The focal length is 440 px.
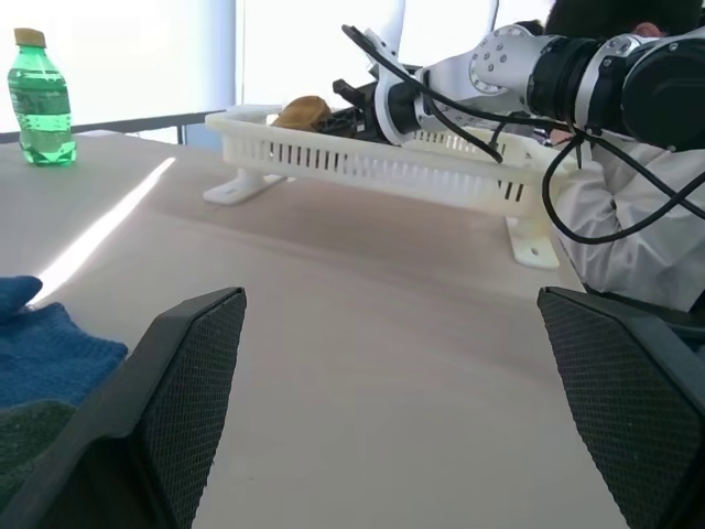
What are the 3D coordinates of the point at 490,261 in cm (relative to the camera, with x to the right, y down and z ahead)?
(13.9, -0.4, 43.8)

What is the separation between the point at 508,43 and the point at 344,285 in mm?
233

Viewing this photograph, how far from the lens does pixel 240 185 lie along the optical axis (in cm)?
54.5

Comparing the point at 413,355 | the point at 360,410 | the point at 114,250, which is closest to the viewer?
the point at 360,410

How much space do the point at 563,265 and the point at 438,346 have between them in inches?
8.82

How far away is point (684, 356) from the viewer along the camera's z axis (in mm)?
66

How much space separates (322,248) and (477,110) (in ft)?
0.621

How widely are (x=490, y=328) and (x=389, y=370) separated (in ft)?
0.322

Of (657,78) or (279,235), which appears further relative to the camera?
(279,235)

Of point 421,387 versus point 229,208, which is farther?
point 229,208

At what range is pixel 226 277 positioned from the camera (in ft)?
1.150

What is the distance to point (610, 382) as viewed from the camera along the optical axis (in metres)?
0.075

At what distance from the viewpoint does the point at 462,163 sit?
0.369 meters

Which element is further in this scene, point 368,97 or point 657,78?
point 368,97

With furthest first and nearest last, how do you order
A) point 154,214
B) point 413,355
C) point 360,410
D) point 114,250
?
point 154,214, point 114,250, point 413,355, point 360,410

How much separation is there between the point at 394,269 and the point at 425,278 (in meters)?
0.030

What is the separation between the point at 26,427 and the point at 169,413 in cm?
15.3

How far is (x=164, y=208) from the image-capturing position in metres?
0.479

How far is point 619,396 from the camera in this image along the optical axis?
7.2 cm

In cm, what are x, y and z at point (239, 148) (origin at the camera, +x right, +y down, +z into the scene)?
(-11.5, -11.9, 43.8)

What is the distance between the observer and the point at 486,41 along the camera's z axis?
1.153 ft

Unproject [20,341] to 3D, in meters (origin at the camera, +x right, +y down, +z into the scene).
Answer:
(-0.186, 0.042, 0.238)

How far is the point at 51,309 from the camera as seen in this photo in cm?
26.7
